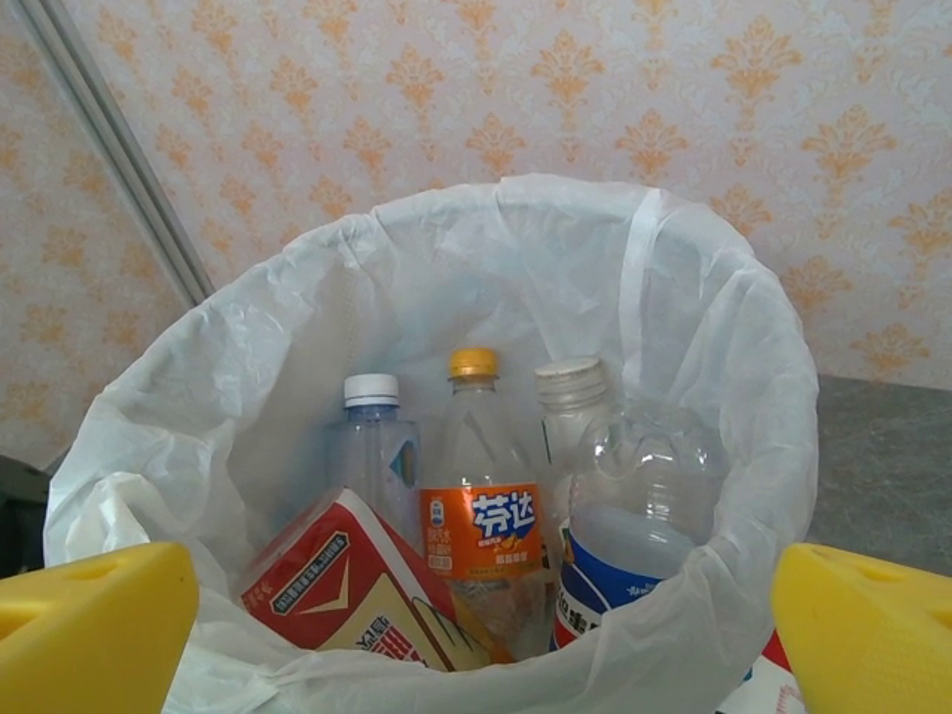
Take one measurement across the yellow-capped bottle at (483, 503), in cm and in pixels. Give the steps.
True span ≈ 6.8 cm
Endpoints: (421, 505), (538, 502)
Apparent span = √((538 - 421)² + (505 - 502)²) = 117 px
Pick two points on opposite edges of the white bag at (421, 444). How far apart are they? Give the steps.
True span ≈ 24.0 cm
Endpoints: (75, 444), (815, 444)
Apparent span = 815 - 75 = 740 px
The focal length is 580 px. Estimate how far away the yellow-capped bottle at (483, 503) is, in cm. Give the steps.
Depth = focal length · true span / apparent span = 580 · 6.8 / 117 = 33.7 cm
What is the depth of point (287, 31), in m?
0.55
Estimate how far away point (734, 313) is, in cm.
22.9
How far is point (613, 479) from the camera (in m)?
0.30
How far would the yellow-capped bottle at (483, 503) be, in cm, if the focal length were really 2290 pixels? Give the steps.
Depth = focal length · true span / apparent span = 2290 · 6.8 / 117 = 133.1 cm
